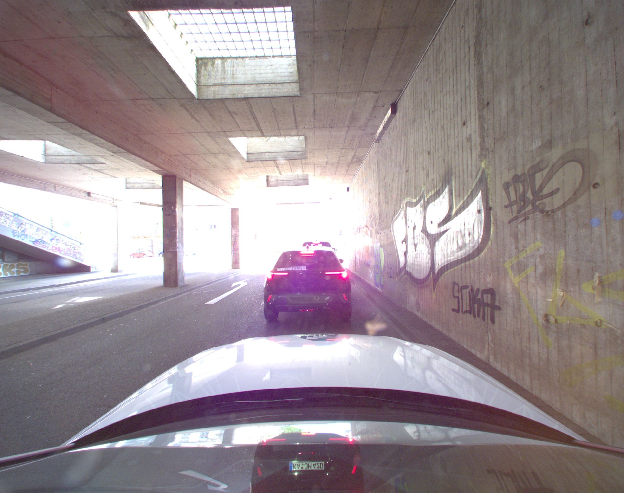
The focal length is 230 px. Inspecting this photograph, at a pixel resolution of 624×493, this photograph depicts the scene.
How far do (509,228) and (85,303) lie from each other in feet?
31.4

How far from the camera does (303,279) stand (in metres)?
4.32

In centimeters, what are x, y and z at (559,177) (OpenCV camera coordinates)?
(203, -56, 195)

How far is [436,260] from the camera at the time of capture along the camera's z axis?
3.96 metres

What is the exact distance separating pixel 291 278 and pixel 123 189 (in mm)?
13679

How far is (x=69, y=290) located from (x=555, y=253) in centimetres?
1371

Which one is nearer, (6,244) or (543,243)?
(543,243)

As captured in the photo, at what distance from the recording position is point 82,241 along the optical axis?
16.9 meters

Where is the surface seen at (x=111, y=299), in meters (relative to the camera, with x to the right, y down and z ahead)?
(-5.72, 1.51, 6.52)

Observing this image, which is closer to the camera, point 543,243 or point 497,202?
point 543,243

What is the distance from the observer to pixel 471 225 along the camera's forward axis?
120 inches

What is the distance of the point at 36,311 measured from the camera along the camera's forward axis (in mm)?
5820

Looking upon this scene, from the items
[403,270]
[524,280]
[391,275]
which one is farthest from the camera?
[391,275]

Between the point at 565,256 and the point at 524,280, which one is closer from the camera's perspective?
the point at 565,256

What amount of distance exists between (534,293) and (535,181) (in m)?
1.04

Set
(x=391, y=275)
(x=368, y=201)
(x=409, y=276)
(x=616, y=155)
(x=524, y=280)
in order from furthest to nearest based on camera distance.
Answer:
(x=368, y=201)
(x=391, y=275)
(x=409, y=276)
(x=524, y=280)
(x=616, y=155)

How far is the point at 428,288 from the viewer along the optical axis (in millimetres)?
4259

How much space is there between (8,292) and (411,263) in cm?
1488

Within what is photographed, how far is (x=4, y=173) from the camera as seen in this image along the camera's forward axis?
999 centimetres

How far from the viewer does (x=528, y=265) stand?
88.1 inches

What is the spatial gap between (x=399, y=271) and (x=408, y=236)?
1010mm

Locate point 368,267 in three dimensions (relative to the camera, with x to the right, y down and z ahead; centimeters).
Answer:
(199, 82, 886)

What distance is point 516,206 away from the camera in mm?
2375
